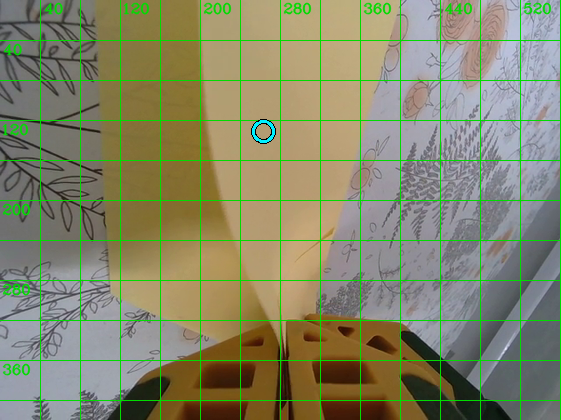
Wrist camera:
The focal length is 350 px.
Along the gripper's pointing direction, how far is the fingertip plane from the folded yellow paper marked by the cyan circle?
It's 1.3 in.
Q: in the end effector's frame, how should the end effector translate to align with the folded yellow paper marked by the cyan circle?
0.2 in to the left and 1.9 in up, roughly.
